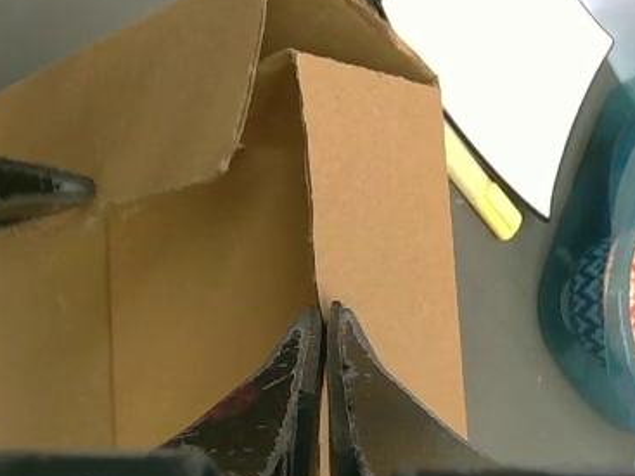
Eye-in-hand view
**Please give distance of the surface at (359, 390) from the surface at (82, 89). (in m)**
0.142

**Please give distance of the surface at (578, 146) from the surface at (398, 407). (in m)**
0.553

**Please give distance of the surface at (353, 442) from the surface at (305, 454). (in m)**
0.007

